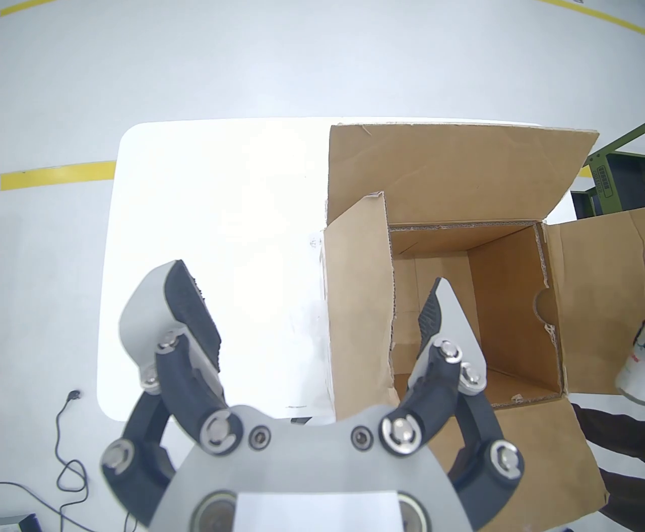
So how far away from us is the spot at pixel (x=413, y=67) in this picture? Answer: I'd say 1289 millimetres.
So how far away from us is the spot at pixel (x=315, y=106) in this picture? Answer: I'd say 1211 millimetres.
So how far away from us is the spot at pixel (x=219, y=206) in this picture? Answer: I'd say 478 millimetres.
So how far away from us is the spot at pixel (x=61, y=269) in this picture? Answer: I'd say 1050 millimetres.
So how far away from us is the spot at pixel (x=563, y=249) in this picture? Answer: I'd say 303 millimetres.
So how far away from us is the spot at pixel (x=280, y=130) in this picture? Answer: I'd say 511 millimetres.
